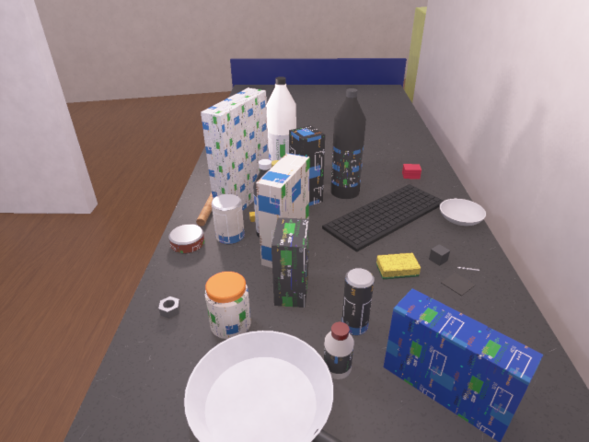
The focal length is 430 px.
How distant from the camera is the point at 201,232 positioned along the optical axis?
3.513 feet

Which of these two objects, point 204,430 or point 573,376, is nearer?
point 204,430

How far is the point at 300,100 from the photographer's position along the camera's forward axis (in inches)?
79.20

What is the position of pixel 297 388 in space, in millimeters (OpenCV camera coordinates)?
(6, 290, 738)

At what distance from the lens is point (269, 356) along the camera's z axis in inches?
31.17

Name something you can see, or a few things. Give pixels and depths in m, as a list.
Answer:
- pan [259, 391]: 0.732 m
- bottle [280, 120]: 1.251 m
- jar [227, 305]: 0.779 m

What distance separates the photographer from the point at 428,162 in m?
1.464

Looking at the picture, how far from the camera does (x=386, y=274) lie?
964 millimetres

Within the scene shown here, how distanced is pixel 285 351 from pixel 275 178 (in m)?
0.354

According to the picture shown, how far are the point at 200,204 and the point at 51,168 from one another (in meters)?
1.341

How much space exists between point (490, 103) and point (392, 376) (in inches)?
37.42

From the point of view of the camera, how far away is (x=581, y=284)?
0.879 metres

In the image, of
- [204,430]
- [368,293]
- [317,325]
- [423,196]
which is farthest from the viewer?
[423,196]

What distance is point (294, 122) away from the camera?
1277mm

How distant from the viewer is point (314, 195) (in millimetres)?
1225

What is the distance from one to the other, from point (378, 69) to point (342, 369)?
1.794 meters

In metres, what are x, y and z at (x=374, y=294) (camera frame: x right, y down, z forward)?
(0.175, 0.161, 0.934)

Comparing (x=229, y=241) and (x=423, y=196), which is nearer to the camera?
(x=229, y=241)
